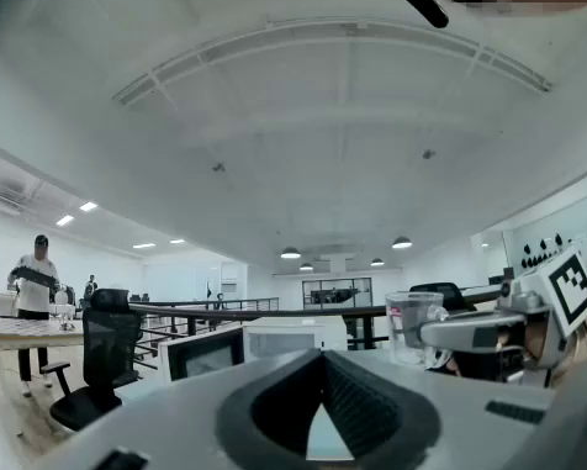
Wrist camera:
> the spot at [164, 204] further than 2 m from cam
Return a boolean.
True
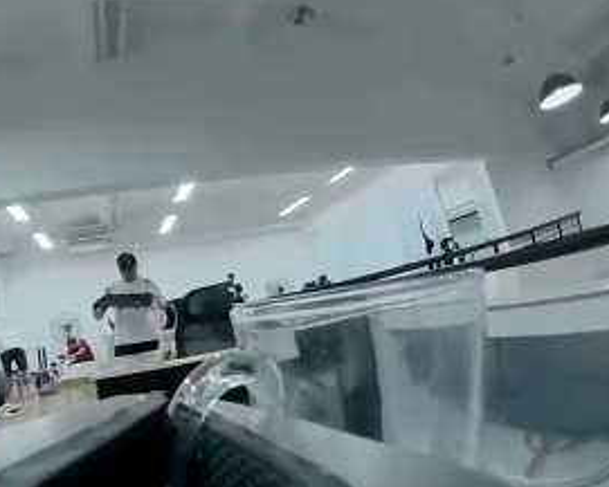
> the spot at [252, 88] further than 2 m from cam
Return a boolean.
True
